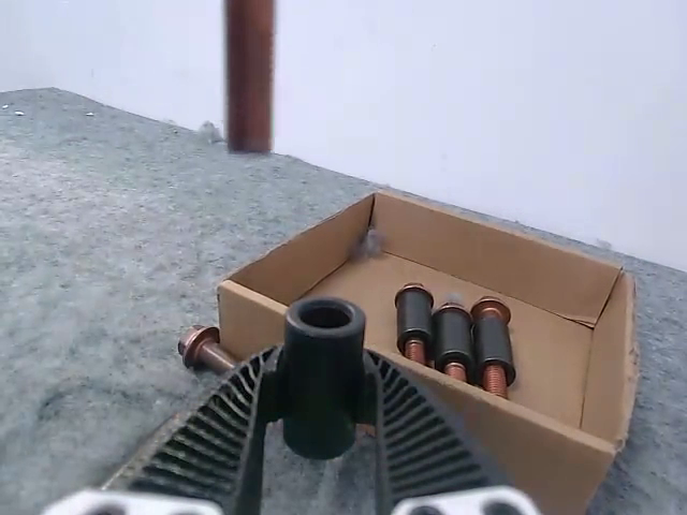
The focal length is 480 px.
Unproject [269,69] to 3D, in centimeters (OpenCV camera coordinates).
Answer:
(-1.5, -3.4, 8.8)

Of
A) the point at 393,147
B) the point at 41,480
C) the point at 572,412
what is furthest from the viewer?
the point at 393,147

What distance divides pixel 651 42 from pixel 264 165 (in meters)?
0.34

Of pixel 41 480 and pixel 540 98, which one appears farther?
pixel 540 98

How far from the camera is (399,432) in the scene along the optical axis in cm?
9.1

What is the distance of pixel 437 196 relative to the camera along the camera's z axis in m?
0.47

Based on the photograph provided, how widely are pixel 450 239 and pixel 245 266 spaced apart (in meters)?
0.14

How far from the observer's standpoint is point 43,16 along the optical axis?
60.9 cm

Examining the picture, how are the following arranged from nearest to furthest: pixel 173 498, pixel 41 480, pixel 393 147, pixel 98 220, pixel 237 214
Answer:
pixel 173 498 → pixel 41 480 → pixel 98 220 → pixel 237 214 → pixel 393 147

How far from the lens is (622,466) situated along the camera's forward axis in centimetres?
19.5

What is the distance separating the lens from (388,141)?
0.47 meters

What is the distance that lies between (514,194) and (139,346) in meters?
0.34

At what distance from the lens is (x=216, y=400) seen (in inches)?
3.84

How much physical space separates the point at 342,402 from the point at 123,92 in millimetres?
609

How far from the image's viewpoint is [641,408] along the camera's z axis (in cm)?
23.0

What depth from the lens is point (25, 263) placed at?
26.8cm

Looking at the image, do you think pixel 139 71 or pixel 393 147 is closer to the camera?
pixel 393 147

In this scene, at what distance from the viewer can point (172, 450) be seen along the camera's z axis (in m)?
0.08

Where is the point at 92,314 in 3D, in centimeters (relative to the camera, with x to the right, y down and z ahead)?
(-12.6, 2.7, 23.6)

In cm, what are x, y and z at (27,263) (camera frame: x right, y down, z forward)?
(-18.0, 0.3, 26.8)

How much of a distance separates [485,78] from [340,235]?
218 mm

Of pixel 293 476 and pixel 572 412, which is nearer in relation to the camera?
pixel 293 476

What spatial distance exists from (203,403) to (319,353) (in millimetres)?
25
